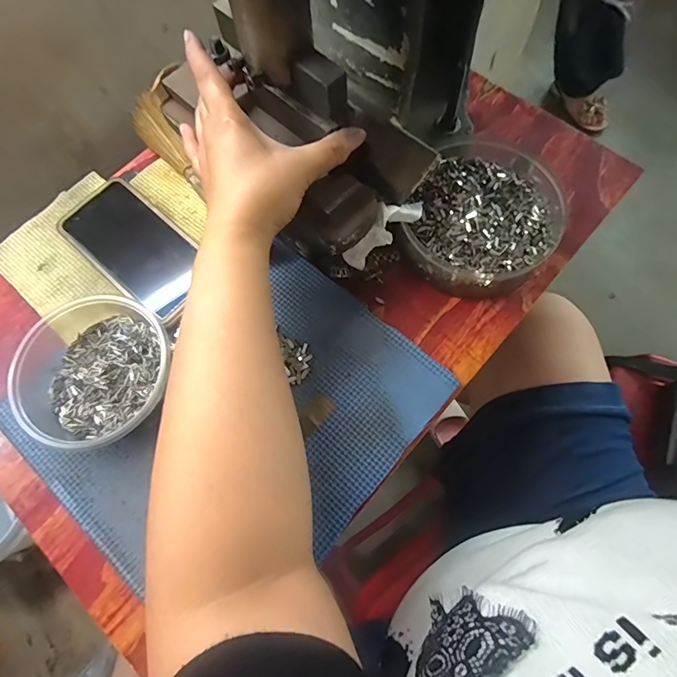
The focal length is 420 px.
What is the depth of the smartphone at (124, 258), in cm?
37.3
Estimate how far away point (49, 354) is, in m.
0.303
